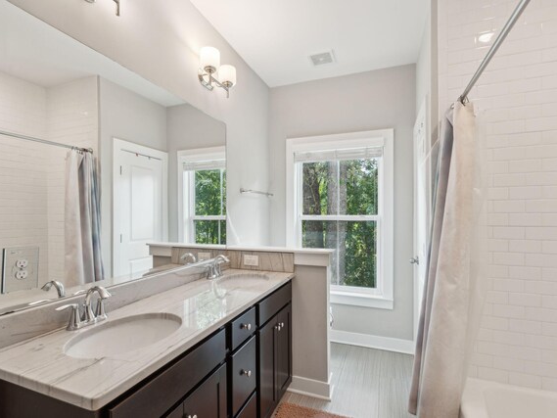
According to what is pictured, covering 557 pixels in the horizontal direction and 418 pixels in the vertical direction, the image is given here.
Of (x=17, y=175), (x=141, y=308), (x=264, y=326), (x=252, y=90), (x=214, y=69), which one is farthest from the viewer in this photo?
(x=252, y=90)

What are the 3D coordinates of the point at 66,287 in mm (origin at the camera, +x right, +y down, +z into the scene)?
(-858, 316, 1157)

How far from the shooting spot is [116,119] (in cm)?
141

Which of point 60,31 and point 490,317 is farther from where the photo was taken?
point 490,317

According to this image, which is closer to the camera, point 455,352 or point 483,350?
point 455,352

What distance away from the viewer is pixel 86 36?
127 cm

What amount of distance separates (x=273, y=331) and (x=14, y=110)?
63.6 inches

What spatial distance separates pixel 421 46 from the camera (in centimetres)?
238

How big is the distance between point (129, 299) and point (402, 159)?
2494 mm

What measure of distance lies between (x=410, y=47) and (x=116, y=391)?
115 inches

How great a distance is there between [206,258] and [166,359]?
46.7 inches

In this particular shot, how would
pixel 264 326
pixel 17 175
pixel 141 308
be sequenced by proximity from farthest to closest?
pixel 264 326 > pixel 141 308 > pixel 17 175

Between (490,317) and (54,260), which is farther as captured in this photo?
(490,317)

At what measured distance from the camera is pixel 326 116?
9.79 ft

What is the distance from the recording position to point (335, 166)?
3.00m

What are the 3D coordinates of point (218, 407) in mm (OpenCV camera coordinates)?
(-253, 841, 1219)

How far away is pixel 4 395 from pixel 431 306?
1750 millimetres

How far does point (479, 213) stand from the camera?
1.37m

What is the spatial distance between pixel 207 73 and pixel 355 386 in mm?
2515

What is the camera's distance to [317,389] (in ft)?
6.67

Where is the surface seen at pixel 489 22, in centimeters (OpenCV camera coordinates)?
(125, -110, 172)

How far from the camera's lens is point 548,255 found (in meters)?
1.62

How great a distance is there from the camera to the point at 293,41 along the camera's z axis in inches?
93.6
